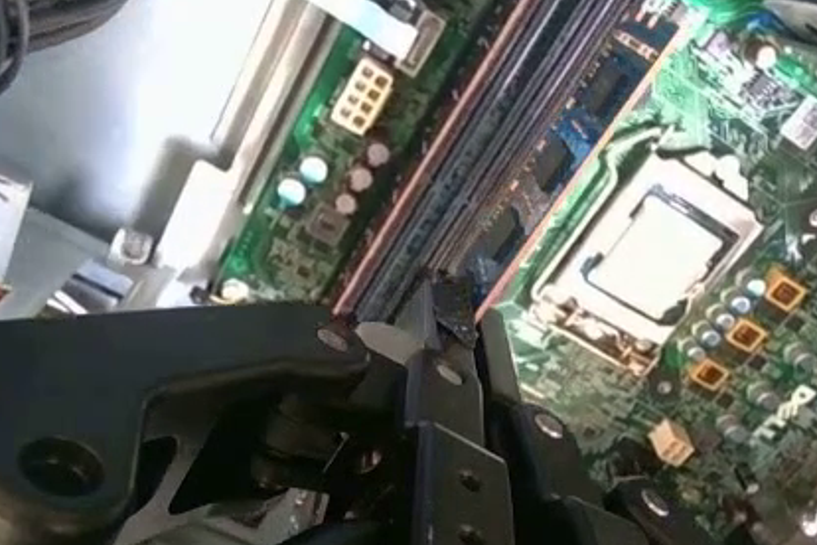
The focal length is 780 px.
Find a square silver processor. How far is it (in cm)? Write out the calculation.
Pixel: (671, 232)
Opposite edges: (580, 331), (711, 184)
Size in pixels = sqrt((711 - 580)^2 + (331 - 184)^2) = 197 px
Actual size ≈ 6.2 cm
Depth = focal length * actual size / size in pixels = 780 * 6.2 / 197 = 24.5 cm
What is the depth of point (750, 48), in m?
0.218
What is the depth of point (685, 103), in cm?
22.9
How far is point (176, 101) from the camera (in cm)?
24.4
